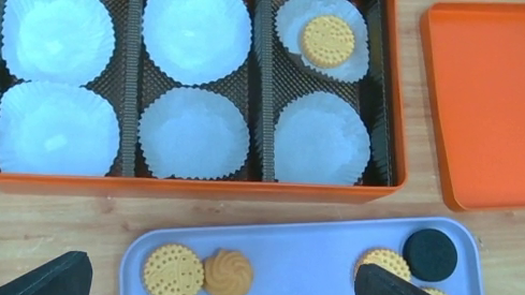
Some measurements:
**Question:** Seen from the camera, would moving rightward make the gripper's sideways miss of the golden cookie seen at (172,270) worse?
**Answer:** yes

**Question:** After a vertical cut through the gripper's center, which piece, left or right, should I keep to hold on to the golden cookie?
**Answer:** left

